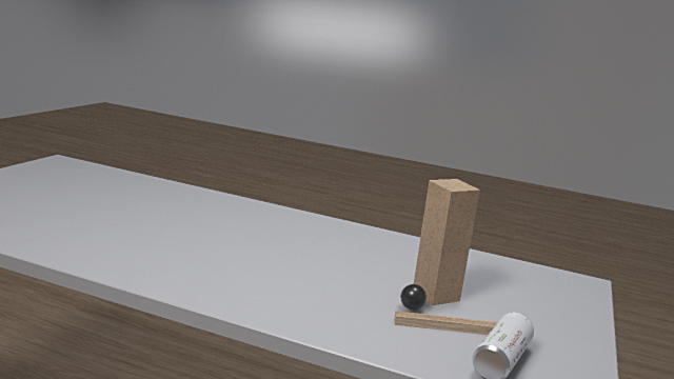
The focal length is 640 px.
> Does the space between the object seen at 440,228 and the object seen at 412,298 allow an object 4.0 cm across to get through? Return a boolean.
false
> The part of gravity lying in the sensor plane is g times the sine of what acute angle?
roughly 73 deg
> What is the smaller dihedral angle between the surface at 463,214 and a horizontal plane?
roughly 90 deg
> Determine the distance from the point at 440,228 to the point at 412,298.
roughly 12.3 cm
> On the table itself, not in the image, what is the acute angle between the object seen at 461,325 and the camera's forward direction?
roughly 90 deg
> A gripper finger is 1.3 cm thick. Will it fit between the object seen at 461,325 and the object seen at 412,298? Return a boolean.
true
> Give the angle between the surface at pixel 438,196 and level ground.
roughly 90 deg
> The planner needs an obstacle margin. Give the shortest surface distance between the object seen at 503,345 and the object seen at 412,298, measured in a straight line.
roughly 12.4 cm
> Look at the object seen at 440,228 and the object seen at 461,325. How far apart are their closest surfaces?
roughly 6.3 cm
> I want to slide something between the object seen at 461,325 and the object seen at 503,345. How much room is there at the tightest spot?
roughly 0.6 cm
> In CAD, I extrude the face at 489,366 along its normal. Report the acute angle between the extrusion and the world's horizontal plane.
roughly 0 deg
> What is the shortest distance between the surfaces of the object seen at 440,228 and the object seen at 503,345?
roughly 12.1 cm
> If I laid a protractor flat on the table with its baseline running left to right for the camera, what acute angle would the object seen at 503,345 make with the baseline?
roughly 59 deg
